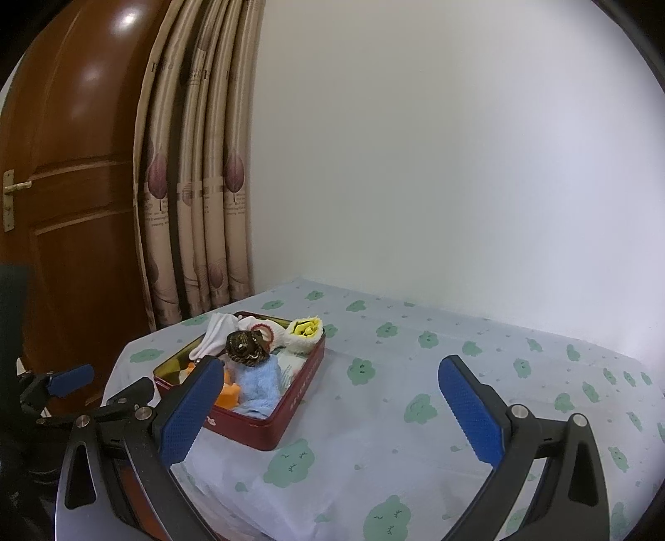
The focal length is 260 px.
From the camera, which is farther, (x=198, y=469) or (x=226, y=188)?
(x=226, y=188)

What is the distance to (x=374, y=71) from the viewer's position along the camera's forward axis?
54.0 cm

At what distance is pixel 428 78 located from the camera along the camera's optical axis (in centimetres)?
47.7

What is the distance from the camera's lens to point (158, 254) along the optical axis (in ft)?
2.158

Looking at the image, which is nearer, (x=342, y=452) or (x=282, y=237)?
(x=342, y=452)

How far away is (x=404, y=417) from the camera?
30.2 centimetres

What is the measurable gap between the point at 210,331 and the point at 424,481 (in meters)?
0.337

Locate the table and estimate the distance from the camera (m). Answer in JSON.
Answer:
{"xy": [415, 416], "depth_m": 0.301}

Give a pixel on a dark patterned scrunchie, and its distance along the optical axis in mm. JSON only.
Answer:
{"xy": [245, 348], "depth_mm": 315}

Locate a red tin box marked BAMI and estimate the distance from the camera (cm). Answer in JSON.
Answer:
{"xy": [299, 385], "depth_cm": 31.0}

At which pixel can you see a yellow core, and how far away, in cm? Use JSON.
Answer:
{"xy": [305, 333], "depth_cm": 38.7}

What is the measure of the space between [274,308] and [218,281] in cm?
37.7

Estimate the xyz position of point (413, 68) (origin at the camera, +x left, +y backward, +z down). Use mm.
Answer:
(-224, -484, -574)

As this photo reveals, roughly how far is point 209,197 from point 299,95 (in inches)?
18.23

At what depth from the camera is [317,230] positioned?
78.1 centimetres

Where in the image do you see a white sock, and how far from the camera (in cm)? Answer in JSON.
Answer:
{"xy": [216, 331], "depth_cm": 33.0}

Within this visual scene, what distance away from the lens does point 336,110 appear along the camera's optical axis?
0.635 meters

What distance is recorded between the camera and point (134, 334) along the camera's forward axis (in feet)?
2.448

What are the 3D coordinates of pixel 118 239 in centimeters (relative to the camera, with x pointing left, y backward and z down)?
(73.4, -65.2, -14.1)

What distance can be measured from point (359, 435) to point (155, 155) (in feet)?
2.796

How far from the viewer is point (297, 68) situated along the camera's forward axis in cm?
64.9

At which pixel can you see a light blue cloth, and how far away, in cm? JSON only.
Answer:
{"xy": [259, 385], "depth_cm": 28.6}
